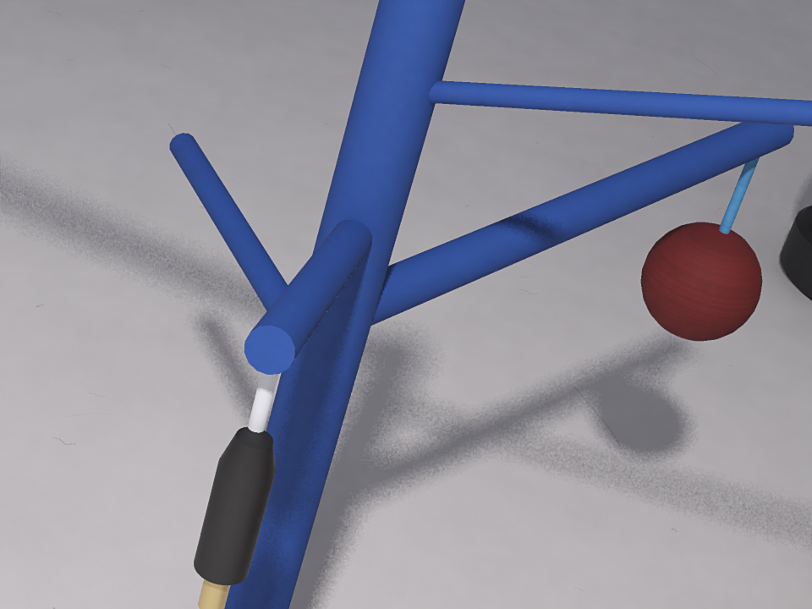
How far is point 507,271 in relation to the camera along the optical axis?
828 mm

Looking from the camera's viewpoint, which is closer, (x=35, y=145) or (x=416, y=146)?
(x=416, y=146)

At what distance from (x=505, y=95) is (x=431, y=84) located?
0.018 metres

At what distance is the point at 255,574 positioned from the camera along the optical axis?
15.35 inches

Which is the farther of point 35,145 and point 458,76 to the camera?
point 458,76

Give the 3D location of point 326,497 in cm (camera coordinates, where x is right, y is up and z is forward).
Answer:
(-3.2, -7.8, 59.1)

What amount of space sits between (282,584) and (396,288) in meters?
0.088

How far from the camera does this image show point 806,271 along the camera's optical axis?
0.906 meters

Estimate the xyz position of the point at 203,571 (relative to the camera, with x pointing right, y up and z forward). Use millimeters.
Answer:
(-40, -53, 290)

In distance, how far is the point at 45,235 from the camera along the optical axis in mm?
722

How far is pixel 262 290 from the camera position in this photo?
394mm

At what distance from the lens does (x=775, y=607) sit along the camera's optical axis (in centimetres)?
60.7

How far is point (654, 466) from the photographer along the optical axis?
681 mm

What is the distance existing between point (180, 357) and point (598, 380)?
216 millimetres

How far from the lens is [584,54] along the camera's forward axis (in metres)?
1.258

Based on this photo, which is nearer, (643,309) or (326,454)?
(326,454)

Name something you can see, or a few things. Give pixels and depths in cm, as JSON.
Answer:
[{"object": "plug", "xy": [234, 515], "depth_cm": 28.2}]

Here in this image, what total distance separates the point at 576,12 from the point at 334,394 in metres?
1.070
